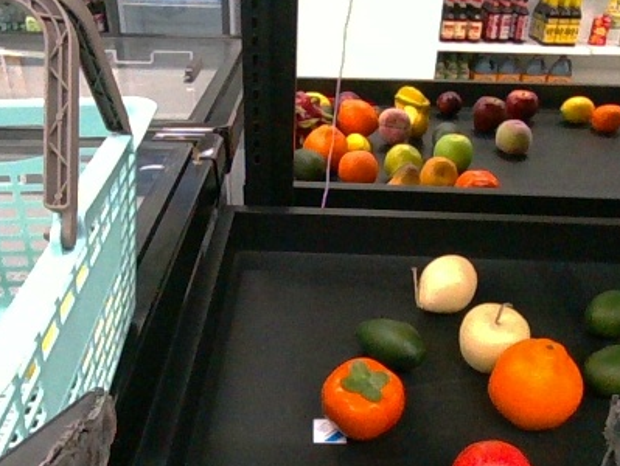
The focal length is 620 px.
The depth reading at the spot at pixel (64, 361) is 33.3 cm.
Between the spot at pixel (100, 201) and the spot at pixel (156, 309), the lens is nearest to the spot at pixel (100, 201).
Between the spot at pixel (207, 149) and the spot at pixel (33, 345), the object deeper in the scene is the spot at pixel (207, 149).
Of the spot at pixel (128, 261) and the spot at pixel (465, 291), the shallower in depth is the spot at pixel (128, 261).
